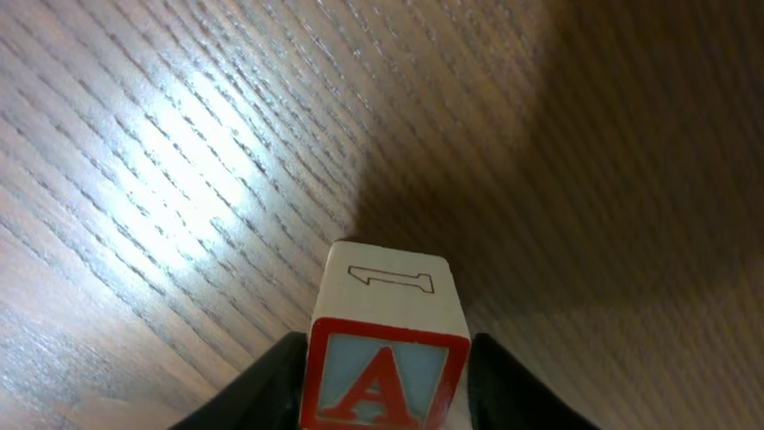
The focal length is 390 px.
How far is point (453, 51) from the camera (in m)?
0.08
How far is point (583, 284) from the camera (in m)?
0.10
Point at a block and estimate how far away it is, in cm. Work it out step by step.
Location: (388, 336)
Opposite edges: (309, 333), (468, 351)
Size in pixels = √((468 − 309)² + (351 − 333)²) = 160 px
Actual size ≈ 3.0 cm
Distance from the camera = focal length × actual size / size in pixels = 390 × 3.0 / 160 = 7.3 cm
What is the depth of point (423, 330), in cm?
7.2
